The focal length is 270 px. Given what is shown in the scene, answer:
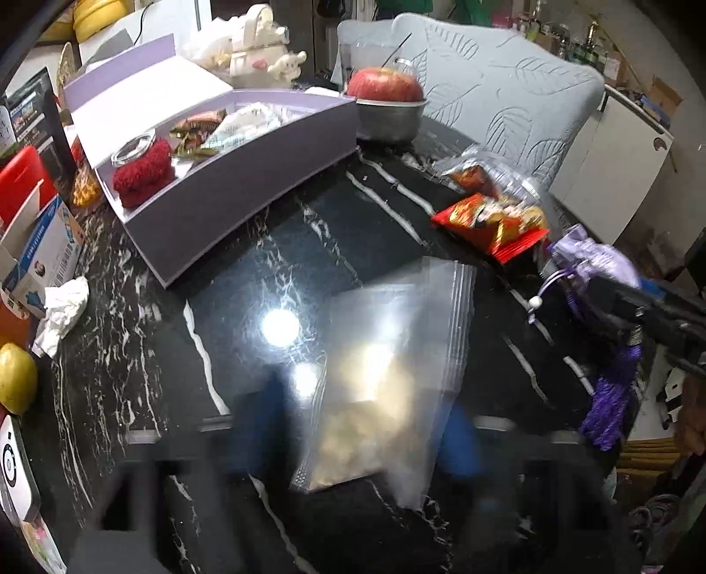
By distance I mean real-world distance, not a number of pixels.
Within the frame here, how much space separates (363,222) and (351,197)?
3.2 cm

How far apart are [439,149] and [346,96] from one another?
11.8cm

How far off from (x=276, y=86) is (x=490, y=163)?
1.105 feet

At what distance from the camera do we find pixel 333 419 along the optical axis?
0.109 m

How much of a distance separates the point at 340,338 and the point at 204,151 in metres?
0.243

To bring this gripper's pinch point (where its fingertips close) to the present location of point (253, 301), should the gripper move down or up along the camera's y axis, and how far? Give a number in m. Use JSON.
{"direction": "up", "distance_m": 0.033}

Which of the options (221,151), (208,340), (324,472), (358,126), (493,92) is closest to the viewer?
(324,472)

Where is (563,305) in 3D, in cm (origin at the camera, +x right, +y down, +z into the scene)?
(14.8, 0.4, 14.8)

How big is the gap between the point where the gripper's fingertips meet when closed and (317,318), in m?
0.033

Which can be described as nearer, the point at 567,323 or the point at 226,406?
the point at 226,406

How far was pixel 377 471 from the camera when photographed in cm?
9.8

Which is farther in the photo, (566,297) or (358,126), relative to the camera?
(358,126)

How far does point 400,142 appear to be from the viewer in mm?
249

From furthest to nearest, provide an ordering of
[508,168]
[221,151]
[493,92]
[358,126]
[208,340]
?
[493,92] → [358,126] → [221,151] → [508,168] → [208,340]

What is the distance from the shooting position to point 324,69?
6.176 feet

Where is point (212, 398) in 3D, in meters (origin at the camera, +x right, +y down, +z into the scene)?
(-0.069, 0.049, 0.116)

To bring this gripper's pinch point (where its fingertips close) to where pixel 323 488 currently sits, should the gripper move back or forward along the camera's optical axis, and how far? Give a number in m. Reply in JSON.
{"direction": "back", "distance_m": 0.035}

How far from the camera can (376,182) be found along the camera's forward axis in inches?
8.41

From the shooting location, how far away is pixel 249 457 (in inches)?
2.47

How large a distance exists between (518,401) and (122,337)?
24.0cm

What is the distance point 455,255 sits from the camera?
168 mm

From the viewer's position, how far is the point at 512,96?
11.53 inches

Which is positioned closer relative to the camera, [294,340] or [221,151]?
[294,340]

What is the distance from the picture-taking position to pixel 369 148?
0.251 meters

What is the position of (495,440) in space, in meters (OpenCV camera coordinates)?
(0.044, 0.043, 0.066)

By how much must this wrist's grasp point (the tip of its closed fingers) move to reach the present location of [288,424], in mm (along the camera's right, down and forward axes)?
(-29, 22, -19)

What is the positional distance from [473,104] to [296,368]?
0.498m
